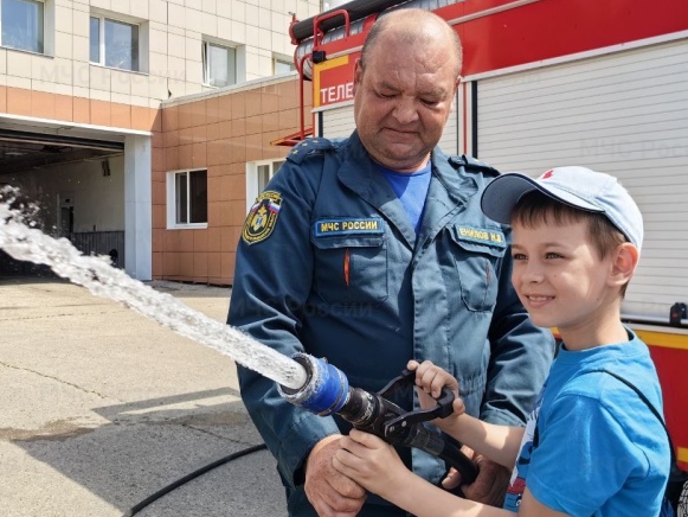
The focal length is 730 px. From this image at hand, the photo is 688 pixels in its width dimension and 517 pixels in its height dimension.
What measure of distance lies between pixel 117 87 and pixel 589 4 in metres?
15.5

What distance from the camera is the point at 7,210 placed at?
5.41ft

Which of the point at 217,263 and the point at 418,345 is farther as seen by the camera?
the point at 217,263

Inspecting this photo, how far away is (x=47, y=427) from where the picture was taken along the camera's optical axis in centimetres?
569

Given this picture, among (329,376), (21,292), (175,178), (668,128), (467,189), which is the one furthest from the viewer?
(175,178)

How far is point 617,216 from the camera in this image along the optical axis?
4.95 ft

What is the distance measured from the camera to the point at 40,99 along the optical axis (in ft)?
52.5

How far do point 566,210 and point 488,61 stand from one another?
2911 mm

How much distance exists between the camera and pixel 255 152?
1649cm

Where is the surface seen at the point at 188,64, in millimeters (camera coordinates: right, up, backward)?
(-4040, 5042, -18715)

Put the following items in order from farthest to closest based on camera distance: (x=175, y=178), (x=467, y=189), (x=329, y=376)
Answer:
1. (x=175, y=178)
2. (x=467, y=189)
3. (x=329, y=376)

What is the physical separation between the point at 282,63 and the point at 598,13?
1891 cm

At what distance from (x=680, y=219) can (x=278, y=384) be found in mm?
2692

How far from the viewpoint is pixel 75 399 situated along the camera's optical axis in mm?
6614

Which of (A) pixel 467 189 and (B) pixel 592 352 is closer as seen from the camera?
(B) pixel 592 352

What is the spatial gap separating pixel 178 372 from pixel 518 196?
681 centimetres

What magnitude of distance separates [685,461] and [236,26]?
60.3 ft

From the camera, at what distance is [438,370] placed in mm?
1691

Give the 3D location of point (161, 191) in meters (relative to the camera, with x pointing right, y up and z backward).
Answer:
(-4.74, 1.74, -18.79)

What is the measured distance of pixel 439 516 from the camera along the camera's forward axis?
55.5 inches

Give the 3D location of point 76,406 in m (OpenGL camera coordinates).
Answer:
(-2.34, -1.28, -6.37)

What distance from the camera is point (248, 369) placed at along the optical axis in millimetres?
1741

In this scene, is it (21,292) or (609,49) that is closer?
(609,49)
